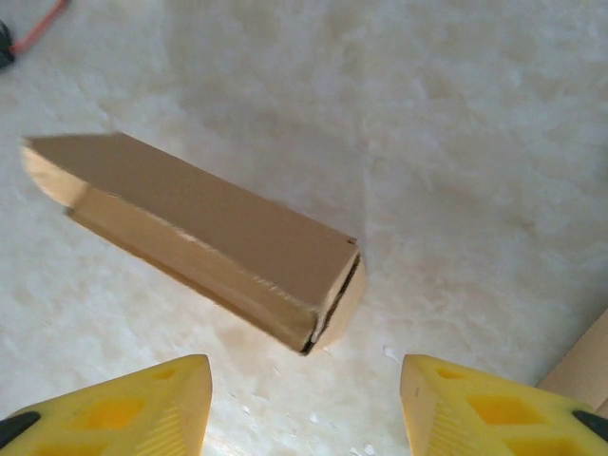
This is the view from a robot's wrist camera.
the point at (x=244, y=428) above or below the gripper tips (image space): below
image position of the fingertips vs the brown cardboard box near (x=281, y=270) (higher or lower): lower
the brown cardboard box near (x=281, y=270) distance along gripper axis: 5.9 centimeters
